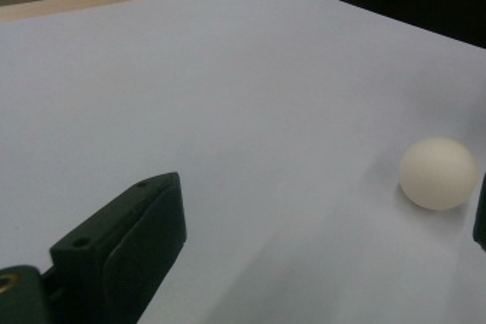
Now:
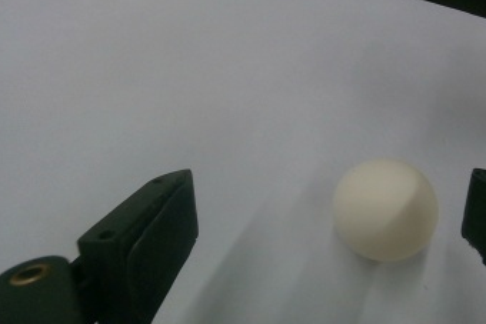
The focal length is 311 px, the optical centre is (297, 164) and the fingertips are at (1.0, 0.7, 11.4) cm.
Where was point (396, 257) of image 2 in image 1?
[447, 207]
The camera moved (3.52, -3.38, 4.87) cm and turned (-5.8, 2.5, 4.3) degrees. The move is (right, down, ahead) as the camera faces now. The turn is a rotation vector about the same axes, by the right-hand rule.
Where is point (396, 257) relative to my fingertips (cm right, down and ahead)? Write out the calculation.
Same point in image 1: (447, 207)
Lens distortion: small
Corrected for the turn = (447, 207) rotated by (5.8, -2.5, -4.3) degrees = (431, 164)
Disparity in y = 164 - 257 = -93 px
Pixels from centre = 164 - 164 = 0 px
Depth = (focal length * move down - pixels from centre * move ahead) / disparity = (311 * (-3.38) - 0 * 4.87) / (-93) = (-1051.18 - 0) / (-93) = -1051.18 / (-93) = 11.3 cm
Right of the camera = (x - centre x) * depth / focal length = (396 - 297) * 11.3 / 311 = 3.6 cm
Down from the camera = (y - centre y) * depth / focal length = (257 - 164) * 11.3 / 311 = 3.4 cm
Offset = (right, down, depth) - fingertips = (3.6, 3.4, 11.3) - (1.0, 0.7, 11.4) = (2.6, 2.7, -0.1) cm
Between the fingers? no
